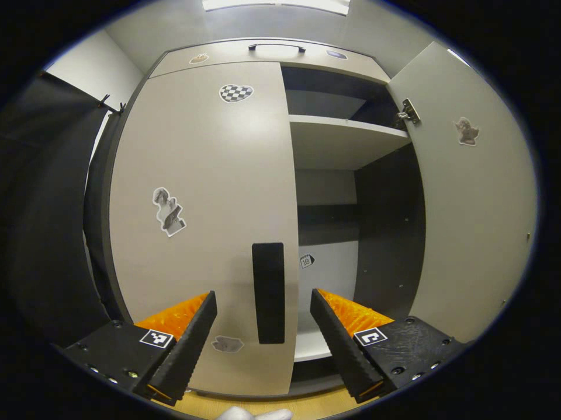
| lens-to-point (252, 287) distance (cm) | 19.5 |
| point (394, 220) camera range (cm) | 33.9 |
| which farther point (362, 115) or point (238, 82) | point (362, 115) |
| point (210, 280) distance to camera (cm) | 18.6 |
| point (394, 220) ↔ point (252, 287) distance (cm) | 31.6 |
| point (131, 196) camera distance (cm) | 17.4 |
